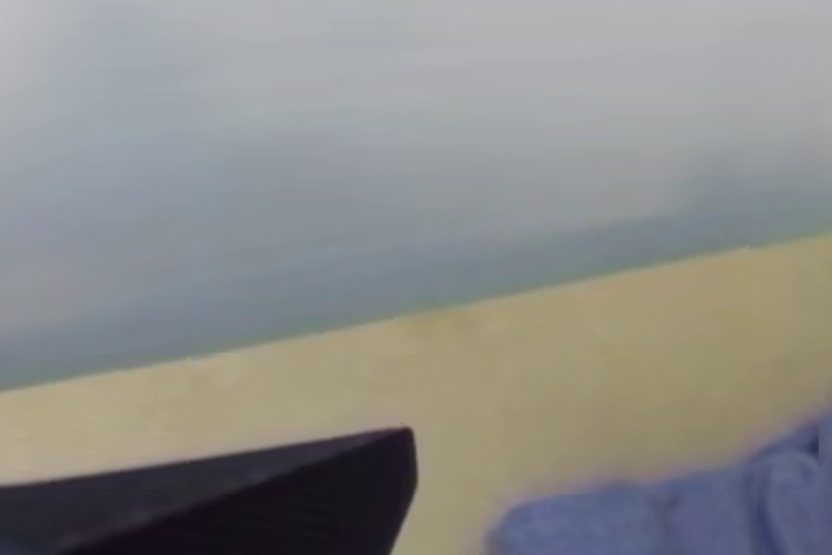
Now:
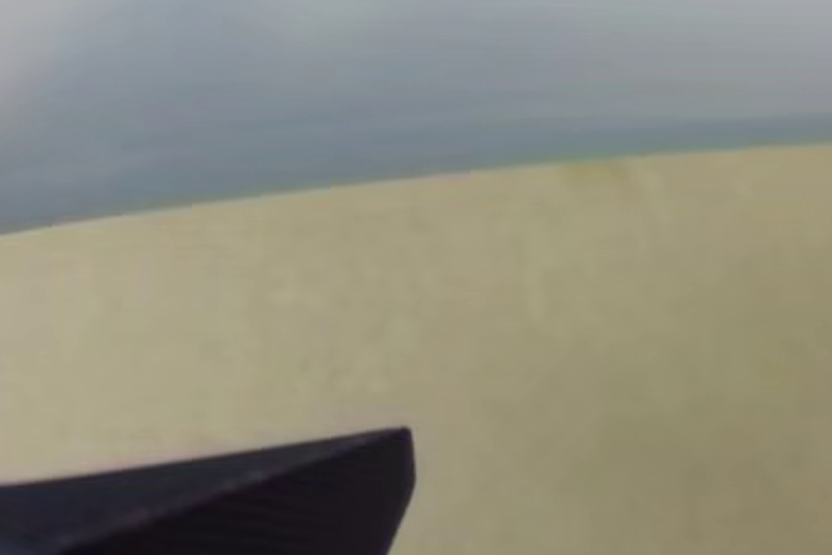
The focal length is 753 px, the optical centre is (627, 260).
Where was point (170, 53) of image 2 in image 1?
[26, 210]
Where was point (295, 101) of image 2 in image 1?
[151, 249]
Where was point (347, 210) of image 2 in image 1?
[193, 378]
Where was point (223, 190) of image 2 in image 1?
[95, 336]
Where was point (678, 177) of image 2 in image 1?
[528, 318]
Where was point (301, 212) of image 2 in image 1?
[151, 382]
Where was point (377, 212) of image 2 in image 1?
[222, 380]
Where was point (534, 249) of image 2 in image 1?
[376, 413]
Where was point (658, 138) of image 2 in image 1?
[527, 254]
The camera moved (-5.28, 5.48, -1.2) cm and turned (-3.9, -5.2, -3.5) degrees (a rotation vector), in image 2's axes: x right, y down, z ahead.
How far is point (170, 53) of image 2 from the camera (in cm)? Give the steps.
Same point in image 1: (26, 210)
Lens distortion: too large to triangulate
Depth ≈ 42.1 cm
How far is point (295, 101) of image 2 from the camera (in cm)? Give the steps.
Same point in image 1: (151, 249)
Lens distortion: too large to triangulate
Depth ≈ 48.9 cm
